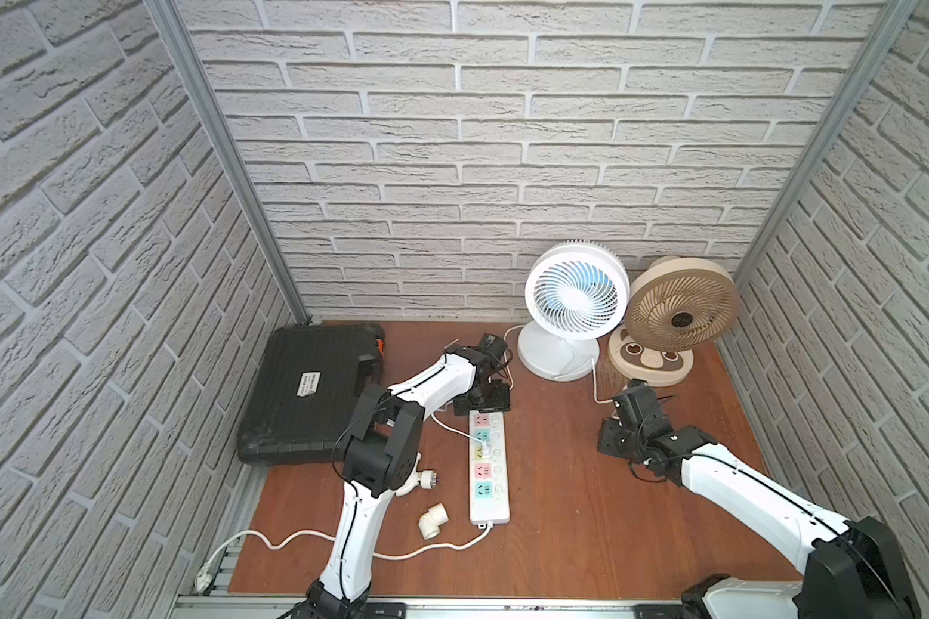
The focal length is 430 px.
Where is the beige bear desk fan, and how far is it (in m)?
(676, 308), 0.923 m
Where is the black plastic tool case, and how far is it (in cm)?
(314, 388), 98.6 cm
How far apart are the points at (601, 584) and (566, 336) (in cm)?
50.8
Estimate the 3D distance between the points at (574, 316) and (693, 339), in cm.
28.8
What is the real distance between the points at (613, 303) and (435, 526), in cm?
57.9
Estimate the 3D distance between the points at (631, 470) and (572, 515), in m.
0.194
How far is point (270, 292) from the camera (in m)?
1.099
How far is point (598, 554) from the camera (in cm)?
83.7
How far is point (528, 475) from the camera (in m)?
0.943
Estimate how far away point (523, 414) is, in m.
1.029
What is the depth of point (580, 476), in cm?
94.0
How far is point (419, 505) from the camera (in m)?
0.895
